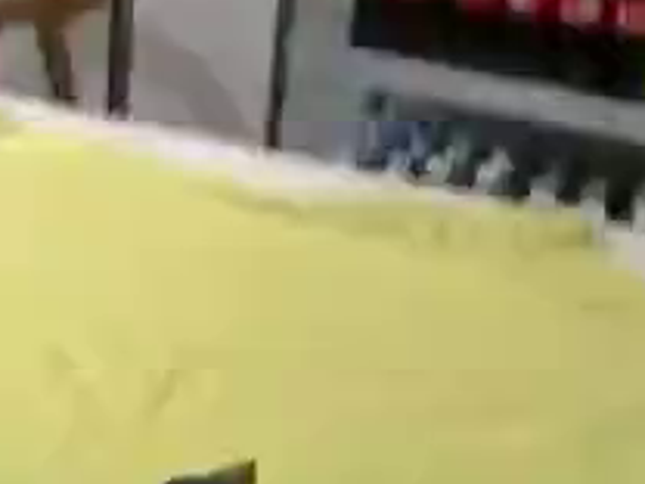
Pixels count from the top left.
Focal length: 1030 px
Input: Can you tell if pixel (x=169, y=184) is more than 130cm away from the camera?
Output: no
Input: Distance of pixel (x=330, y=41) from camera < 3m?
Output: yes
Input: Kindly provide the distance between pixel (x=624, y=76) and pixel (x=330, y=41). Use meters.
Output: roughly 0.417m
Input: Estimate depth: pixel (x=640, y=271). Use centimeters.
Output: Roughly 59.4cm from the viewpoint.
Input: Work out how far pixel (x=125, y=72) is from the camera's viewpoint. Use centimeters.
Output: I'd estimate 225.4cm.
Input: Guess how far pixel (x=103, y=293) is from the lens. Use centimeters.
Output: 49.9cm, roughly.
